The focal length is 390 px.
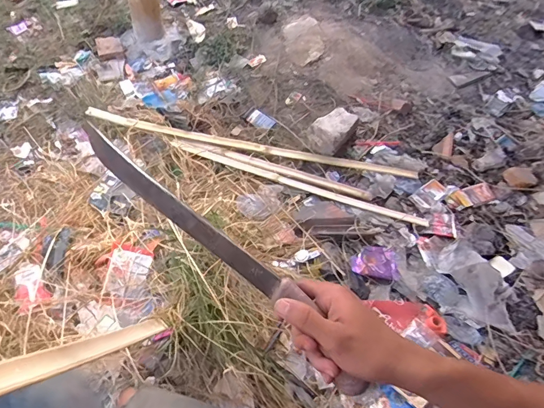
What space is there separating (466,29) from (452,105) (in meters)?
0.407

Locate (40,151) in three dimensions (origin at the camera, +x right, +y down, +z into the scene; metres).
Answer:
(-0.707, -0.161, 1.108)

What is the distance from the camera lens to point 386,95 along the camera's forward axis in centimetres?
140.2

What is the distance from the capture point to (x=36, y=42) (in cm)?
135.7

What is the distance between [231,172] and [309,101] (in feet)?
1.344

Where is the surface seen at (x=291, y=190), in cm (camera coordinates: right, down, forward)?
(5.0, -3.7, 115.4)

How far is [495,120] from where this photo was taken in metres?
1.363

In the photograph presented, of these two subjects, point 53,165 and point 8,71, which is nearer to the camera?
point 53,165

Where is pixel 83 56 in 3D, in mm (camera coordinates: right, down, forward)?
(-679, -527, 1341)

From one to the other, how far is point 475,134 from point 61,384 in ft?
4.392

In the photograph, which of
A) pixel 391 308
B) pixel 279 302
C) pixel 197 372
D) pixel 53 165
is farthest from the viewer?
pixel 53 165

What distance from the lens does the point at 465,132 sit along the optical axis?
1.337 m

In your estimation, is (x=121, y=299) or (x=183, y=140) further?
(x=183, y=140)

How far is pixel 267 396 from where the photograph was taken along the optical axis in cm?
77.7

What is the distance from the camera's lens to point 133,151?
1.094 meters

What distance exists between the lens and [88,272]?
888 millimetres

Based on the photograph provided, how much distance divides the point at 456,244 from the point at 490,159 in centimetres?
34.4

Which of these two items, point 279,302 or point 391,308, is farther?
point 391,308

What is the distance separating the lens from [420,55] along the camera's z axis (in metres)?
1.507

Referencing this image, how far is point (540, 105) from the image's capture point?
1387 mm

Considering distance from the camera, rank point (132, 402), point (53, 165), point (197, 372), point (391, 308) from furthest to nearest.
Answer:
point (53, 165) → point (391, 308) → point (197, 372) → point (132, 402)

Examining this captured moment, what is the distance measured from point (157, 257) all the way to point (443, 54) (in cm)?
126.6

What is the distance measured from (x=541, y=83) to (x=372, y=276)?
964 mm
